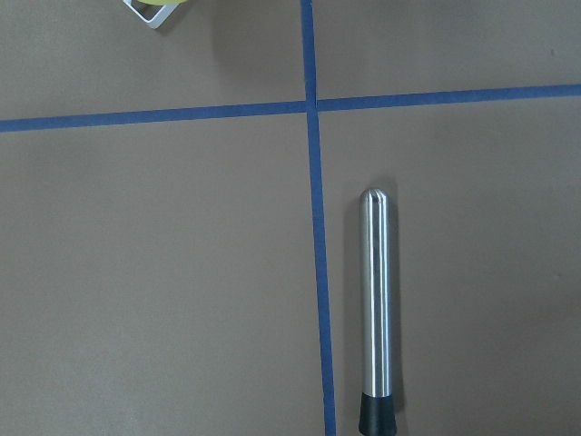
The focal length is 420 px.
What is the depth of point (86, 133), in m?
0.363
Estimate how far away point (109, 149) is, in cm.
36.4
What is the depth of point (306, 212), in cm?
36.6
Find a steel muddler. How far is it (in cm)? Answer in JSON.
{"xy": [376, 300], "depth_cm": 35.6}
